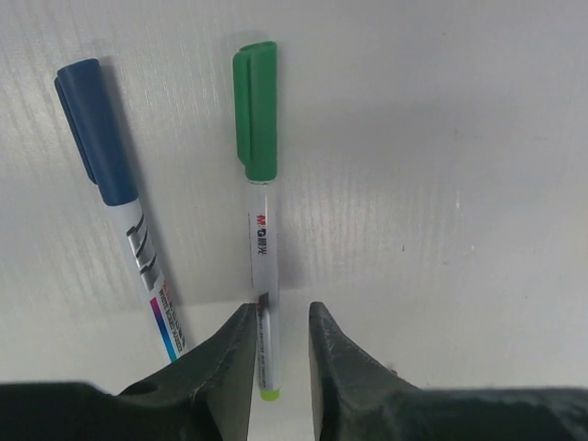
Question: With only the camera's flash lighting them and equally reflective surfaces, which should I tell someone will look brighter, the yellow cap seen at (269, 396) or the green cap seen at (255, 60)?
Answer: The green cap

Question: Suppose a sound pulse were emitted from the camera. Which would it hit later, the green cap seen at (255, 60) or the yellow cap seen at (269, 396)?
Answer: The yellow cap

